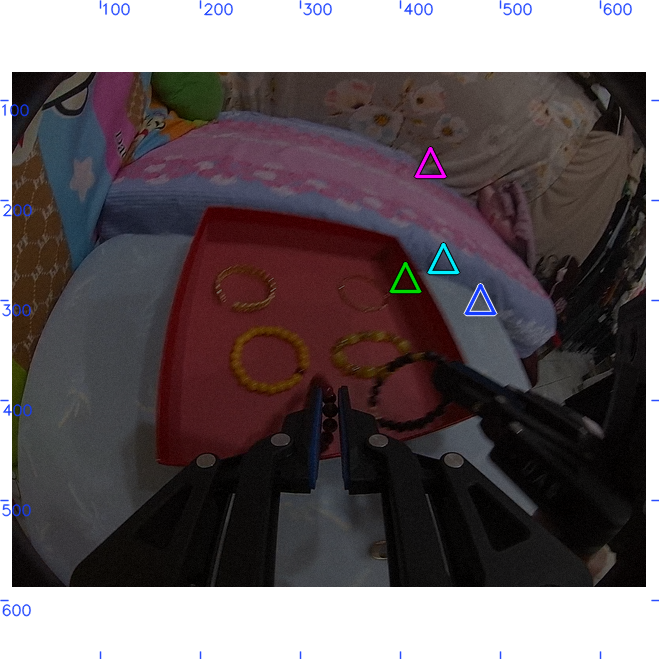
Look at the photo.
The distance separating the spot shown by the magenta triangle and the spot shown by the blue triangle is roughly 91.9 centimeters.
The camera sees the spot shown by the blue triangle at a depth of 39.5 centimeters.
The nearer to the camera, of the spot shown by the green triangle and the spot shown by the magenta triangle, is the spot shown by the green triangle.
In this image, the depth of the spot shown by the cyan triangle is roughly 38.9 centimeters.
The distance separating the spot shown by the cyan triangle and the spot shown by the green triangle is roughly 16.7 centimeters.
